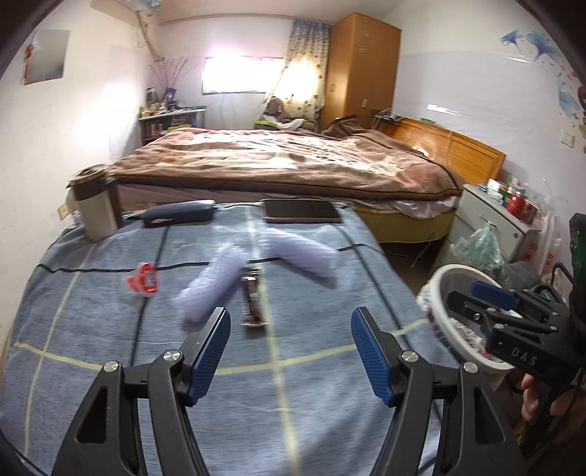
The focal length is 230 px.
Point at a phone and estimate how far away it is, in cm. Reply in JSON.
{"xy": [279, 210], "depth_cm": 43.1}
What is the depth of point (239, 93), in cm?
215.9
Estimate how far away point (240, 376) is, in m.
0.186
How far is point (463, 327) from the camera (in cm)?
28.4
